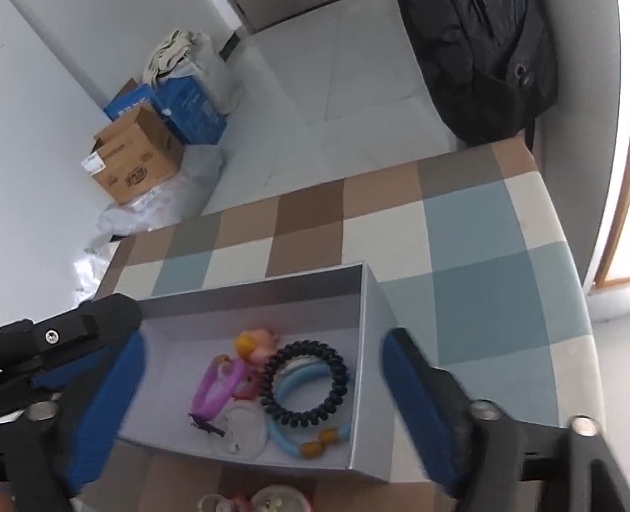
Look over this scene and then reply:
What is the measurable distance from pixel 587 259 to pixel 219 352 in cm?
44.3

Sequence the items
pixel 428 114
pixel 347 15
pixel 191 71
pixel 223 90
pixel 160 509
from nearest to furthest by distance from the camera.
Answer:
pixel 160 509
pixel 428 114
pixel 191 71
pixel 223 90
pixel 347 15

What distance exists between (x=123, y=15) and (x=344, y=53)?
3.371 ft

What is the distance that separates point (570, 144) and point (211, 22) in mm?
2274

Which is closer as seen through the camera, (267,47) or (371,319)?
(371,319)

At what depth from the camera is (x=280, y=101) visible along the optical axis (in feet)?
4.64

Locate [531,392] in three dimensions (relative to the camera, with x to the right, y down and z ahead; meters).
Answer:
(0.112, 0.070, 0.161)

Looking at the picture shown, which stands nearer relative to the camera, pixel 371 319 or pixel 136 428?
pixel 371 319

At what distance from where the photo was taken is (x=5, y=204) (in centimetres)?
82.2

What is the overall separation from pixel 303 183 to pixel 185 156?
0.45 metres

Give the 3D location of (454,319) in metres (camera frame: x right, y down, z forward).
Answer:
(0.081, 0.037, 0.207)

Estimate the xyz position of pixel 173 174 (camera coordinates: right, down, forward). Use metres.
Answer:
(-0.445, -0.258, 1.127)

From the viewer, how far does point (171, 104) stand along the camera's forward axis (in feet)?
3.88

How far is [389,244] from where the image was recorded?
0.854 ft

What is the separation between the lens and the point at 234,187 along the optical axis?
3.864 feet

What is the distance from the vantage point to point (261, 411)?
0.22 meters

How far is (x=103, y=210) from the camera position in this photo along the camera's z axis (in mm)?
1162

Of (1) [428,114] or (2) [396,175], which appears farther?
(1) [428,114]

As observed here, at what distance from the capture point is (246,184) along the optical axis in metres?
1.16

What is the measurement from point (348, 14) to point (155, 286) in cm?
197.3

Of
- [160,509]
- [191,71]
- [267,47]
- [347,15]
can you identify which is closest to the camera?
[160,509]

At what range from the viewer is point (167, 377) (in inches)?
10.51

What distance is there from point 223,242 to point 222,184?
3.046ft
